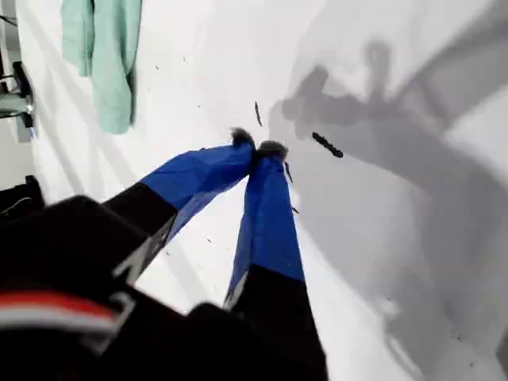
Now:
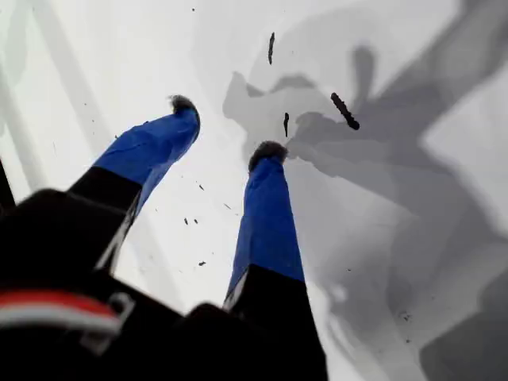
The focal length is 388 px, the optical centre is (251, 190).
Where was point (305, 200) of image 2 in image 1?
[322, 235]
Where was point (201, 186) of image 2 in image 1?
hidden
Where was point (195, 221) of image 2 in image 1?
hidden
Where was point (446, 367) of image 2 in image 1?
out of view
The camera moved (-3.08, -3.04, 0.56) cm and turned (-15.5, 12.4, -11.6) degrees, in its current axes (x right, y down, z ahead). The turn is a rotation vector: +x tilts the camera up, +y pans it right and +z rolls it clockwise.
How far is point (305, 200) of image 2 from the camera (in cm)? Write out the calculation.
In image 1: (322, 235)
Lens distortion: small
With the camera's turn undone = (322, 235) rotated by (15.5, -12.4, 11.6) degrees = (238, 135)
Disparity in x = 238 − 305 = -67 px
Pixels from centre = 238 − 251 = -13 px
Depth = (focal length × move right − pixels from centre × move ahead) / disparity = (388 × (-3.08) − (-13) × 0.56) / (-67) = (-1195.04 − (-7.28)) / (-67) = -1187.76 / (-67) = 17.7 cm
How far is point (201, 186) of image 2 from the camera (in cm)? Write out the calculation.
In image 1: hidden, so can't triangulate
Depth ≈ 22.1 cm
